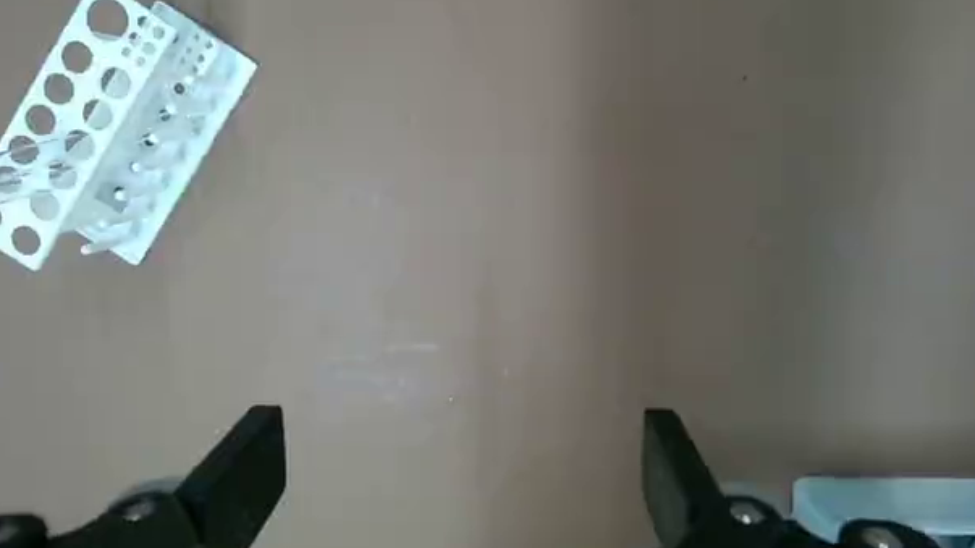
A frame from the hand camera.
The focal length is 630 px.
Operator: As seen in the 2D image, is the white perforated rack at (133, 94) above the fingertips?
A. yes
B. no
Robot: A
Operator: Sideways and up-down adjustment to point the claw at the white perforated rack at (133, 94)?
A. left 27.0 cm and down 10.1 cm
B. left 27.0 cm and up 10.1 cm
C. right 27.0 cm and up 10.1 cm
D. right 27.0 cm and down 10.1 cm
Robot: B
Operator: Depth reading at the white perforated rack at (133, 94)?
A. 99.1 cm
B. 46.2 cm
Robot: B
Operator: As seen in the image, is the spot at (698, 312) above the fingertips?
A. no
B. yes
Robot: B
